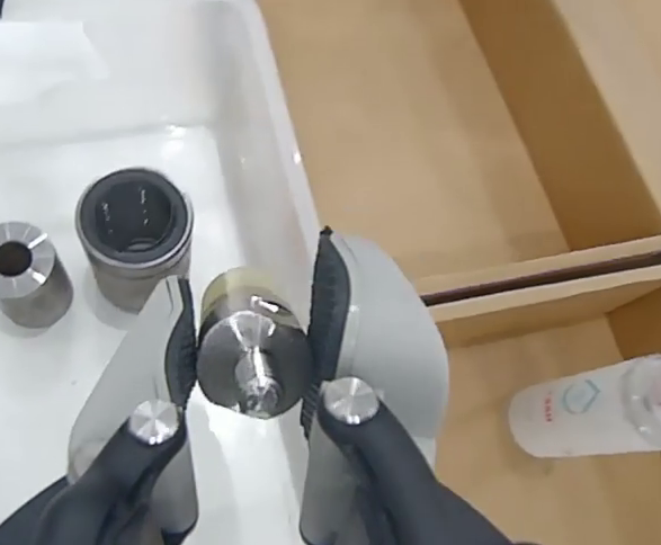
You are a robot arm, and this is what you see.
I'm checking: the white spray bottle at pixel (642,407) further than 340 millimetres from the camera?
no

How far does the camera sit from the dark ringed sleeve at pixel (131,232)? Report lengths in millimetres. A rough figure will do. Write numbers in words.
two hundred fifty-nine millimetres

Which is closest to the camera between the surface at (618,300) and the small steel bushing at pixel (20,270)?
the small steel bushing at pixel (20,270)

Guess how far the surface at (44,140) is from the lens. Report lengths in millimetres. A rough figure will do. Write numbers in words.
three hundred five millimetres

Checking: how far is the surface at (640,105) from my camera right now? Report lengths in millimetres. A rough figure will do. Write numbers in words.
three hundred sixty-four millimetres

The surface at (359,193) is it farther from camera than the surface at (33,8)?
yes

